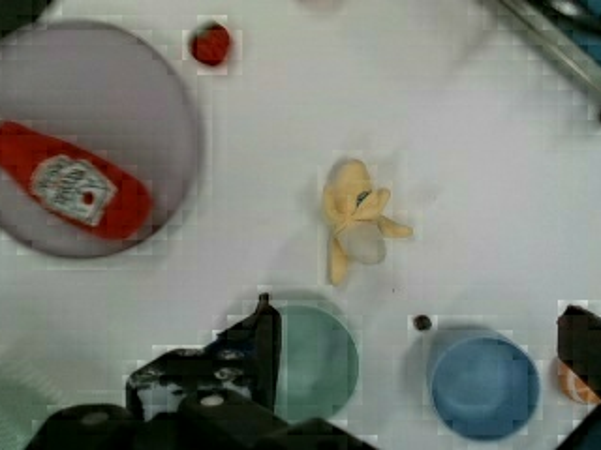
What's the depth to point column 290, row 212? around 0.605 meters
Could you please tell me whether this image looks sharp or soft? The image looks soft, with blurry detail and visible blocky compression.
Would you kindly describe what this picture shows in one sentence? A white tabletop is seen from above with a red ketchup bottle on a greyish-purple plate, a small pale yellow toy, a small red item, and a green and a blue cup, with dark gripper parts at the lower edges.
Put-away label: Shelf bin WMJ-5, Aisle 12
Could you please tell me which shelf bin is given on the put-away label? Shelf bin WMJ-5
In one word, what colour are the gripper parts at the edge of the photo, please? Black
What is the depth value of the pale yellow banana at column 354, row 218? around 0.606 meters
